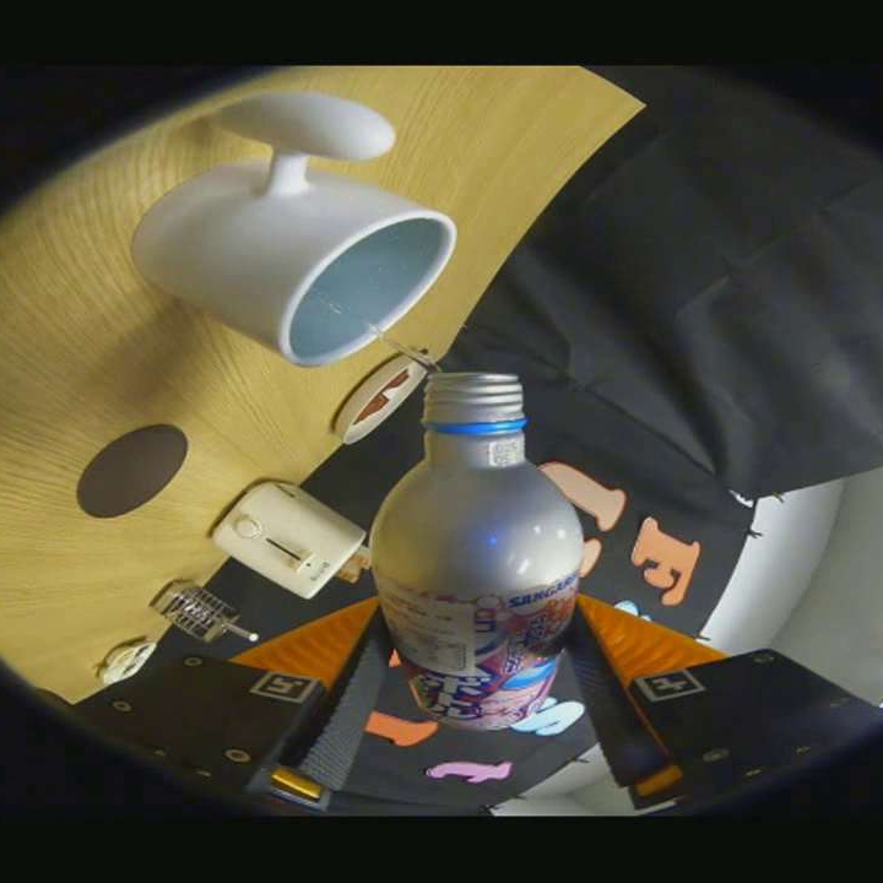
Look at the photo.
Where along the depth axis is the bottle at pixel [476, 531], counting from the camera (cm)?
9.1

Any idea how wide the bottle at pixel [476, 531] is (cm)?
5.5

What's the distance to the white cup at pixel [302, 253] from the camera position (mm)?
74

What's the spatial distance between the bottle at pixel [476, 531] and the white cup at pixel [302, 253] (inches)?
3.3

